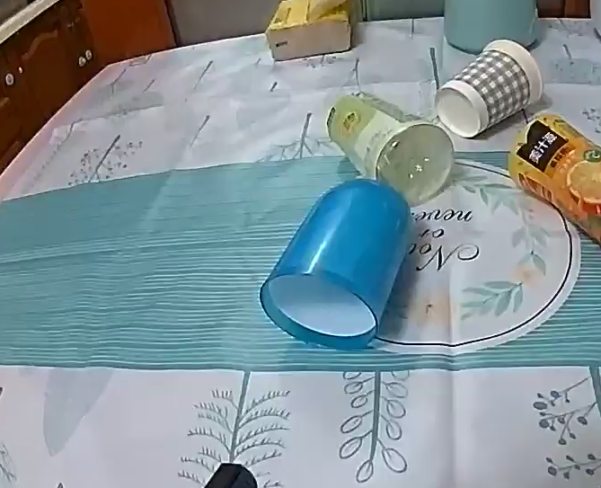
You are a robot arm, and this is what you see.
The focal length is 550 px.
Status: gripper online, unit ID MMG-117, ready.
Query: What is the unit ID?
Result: The unit ID is MMG-117.
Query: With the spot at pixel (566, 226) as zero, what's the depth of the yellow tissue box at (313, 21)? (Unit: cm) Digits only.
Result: 28
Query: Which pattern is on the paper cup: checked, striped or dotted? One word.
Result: Checked
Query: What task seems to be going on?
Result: The gripper seems to be about to pick up or set upright items lying on the table.
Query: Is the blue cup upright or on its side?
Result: On its side
